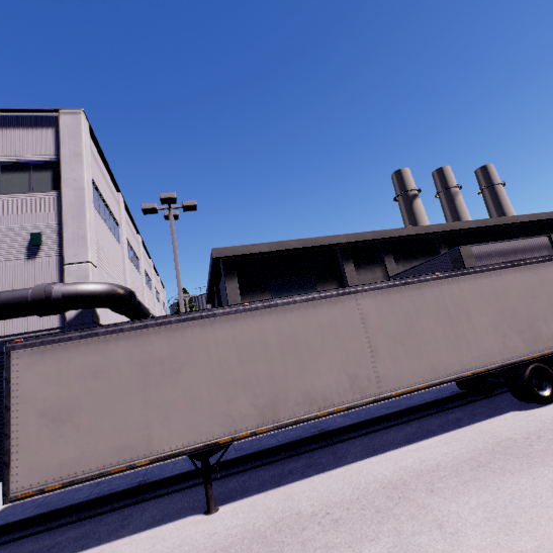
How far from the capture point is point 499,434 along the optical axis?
7.68m

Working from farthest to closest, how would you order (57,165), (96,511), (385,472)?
(57,165) > (96,511) > (385,472)

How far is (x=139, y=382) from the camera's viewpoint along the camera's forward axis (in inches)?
268

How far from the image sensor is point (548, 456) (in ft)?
20.4

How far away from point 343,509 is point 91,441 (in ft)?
15.9

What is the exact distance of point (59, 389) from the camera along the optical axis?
6460 millimetres

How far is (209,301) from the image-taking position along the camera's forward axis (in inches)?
1706

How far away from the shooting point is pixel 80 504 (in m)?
8.01

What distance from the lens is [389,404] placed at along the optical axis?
1133cm

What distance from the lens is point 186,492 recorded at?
8017 mm

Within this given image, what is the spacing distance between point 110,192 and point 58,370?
54.3ft

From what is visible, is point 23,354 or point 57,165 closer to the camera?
point 23,354

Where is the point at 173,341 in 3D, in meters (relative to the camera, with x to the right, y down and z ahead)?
(-2.25, 1.40, 7.14)

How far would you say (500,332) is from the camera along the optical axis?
30.0ft

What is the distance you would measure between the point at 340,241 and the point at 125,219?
1714 cm

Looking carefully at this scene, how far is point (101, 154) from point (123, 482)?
16.6m

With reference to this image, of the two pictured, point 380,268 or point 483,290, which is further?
point 380,268

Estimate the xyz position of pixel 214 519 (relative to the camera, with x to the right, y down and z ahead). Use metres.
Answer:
(-1.18, 4.66, 6.45)

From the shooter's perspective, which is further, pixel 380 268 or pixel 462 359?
pixel 380 268

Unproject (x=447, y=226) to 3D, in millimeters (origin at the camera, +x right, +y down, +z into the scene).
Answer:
(16101, -4692, 30193)

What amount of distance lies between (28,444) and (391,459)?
740cm

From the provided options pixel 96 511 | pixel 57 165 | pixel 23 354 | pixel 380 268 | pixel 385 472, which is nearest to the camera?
pixel 23 354

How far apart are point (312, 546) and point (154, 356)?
173 inches
